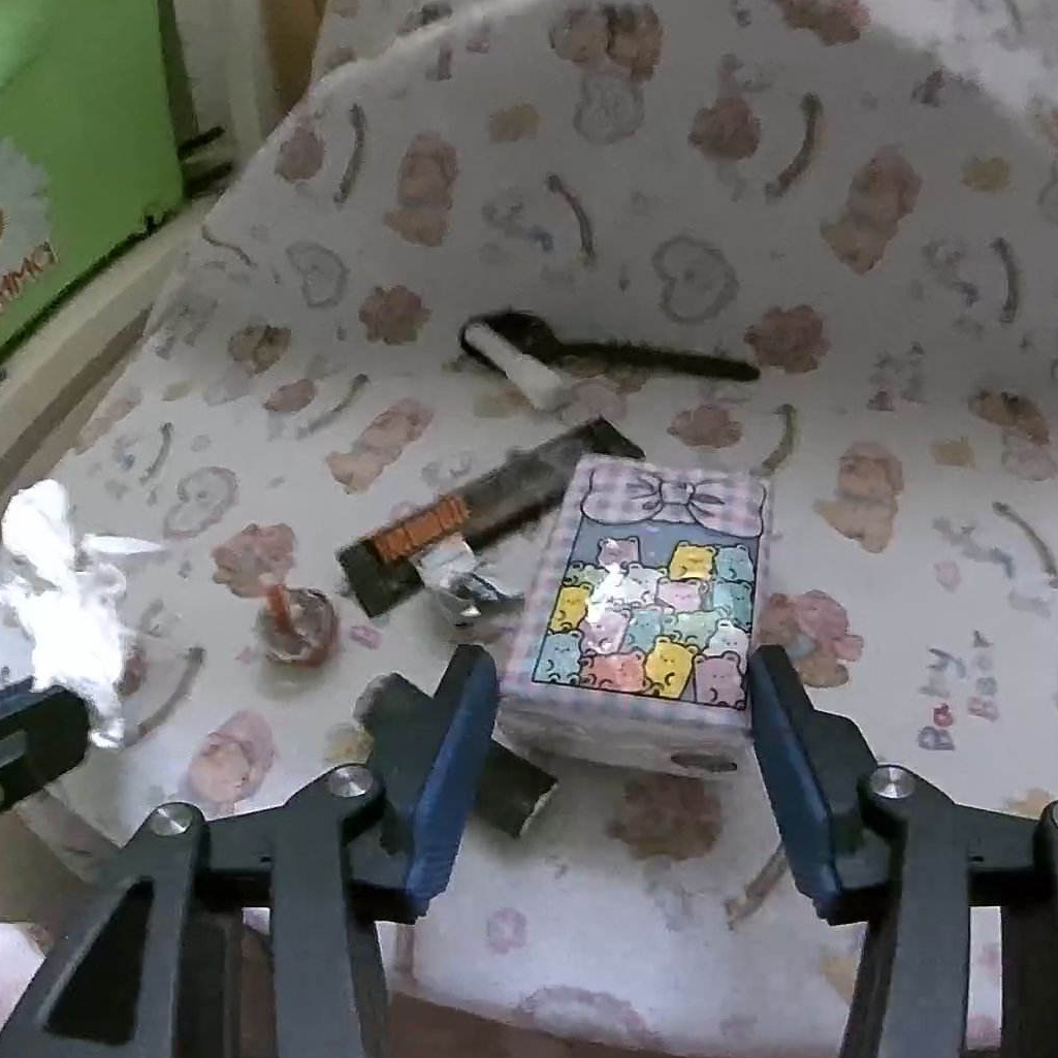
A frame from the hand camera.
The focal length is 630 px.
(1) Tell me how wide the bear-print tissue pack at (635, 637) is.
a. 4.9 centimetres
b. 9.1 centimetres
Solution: a
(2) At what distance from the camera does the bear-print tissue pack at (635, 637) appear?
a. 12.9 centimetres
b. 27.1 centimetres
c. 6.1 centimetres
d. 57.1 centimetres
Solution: a
